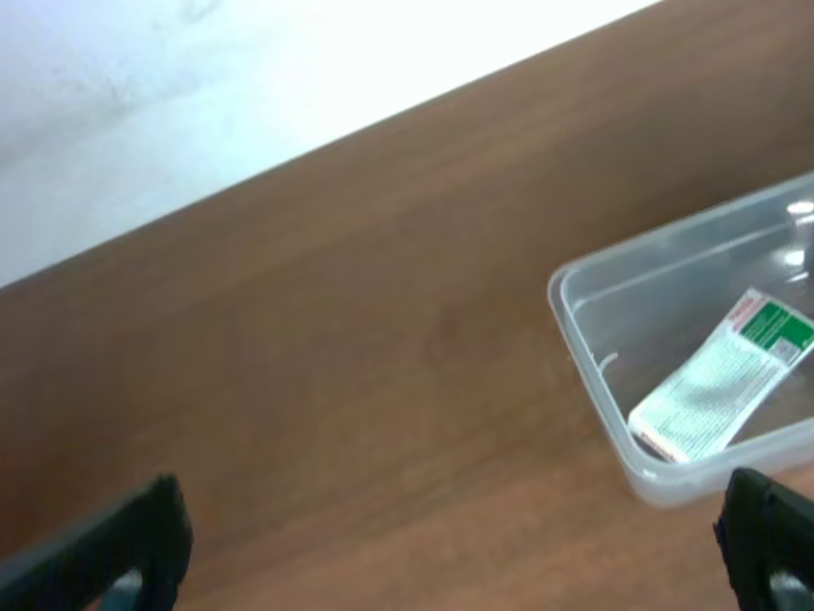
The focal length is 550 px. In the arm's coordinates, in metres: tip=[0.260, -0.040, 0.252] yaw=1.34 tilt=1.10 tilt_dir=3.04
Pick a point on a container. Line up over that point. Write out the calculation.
Container: pixel (791, 240)
Where the gripper would land: below the image
Offset right in the image ~ 0.168 m
Offset up in the image ~ 0.212 m
Image right, in the arm's axes = (cos(yaw), sin(yaw)) = (cos(1.34), sin(1.34)) = (0.229, 0.973)
Image up, in the arm's axes = (-sin(yaw), cos(yaw)) = (-0.973, 0.229)
Move = offset right * image right + offset up * image up = 0.168 * (0.229, 0.973) + 0.212 * (-0.973, 0.229) = (-0.168, 0.212) m
Goal = tip + move = (0.260, -0.040) + (-0.168, 0.212) = (0.092, 0.172) m
Length of the move = sqrt((-0.168)**2 + 0.212**2) = 0.270 m
Lined up before the move (within 0.02 m)? 0.270 >= 0.02, so no
